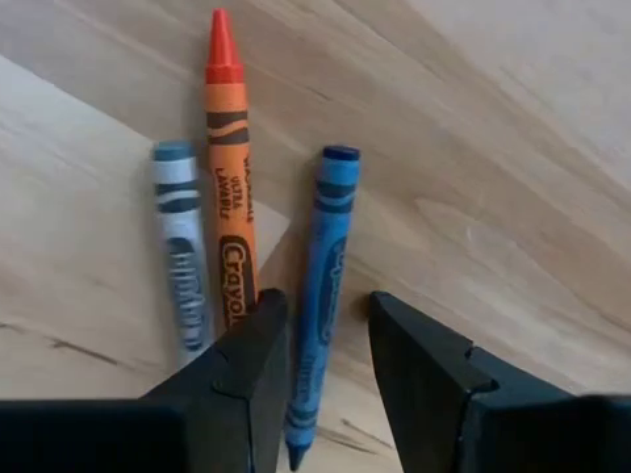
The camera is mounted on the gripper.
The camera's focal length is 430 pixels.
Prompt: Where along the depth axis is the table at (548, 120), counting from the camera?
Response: 10.0 centimetres.

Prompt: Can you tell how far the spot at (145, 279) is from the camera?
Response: 10.1 centimetres.

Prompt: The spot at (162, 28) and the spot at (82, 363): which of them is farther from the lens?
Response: The spot at (82, 363).

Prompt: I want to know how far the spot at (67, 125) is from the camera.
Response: 8.6 centimetres.

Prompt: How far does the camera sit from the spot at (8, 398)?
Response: 10.7 centimetres.

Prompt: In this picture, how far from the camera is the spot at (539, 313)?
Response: 11.9 centimetres.

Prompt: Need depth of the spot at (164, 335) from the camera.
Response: 10.7 centimetres.

